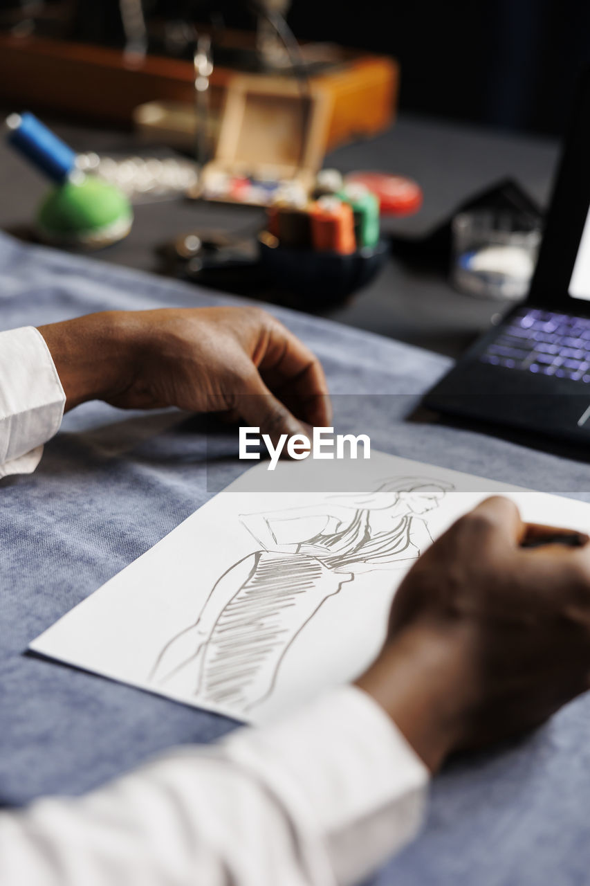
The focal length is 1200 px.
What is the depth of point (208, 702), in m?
0.65
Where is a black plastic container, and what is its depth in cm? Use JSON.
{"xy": [321, 271], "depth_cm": 102.3}
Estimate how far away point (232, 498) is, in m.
0.79
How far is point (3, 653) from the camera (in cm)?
67.6
